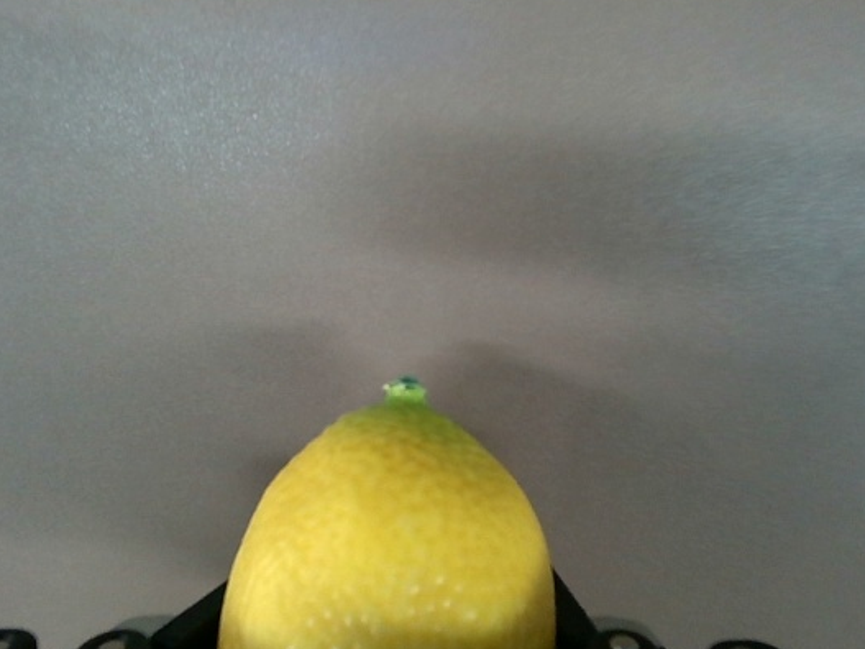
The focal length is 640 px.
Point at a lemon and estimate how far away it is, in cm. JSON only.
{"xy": [388, 610], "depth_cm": 9.4}
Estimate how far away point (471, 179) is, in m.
0.163
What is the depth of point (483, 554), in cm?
10.2
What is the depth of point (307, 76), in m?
0.157
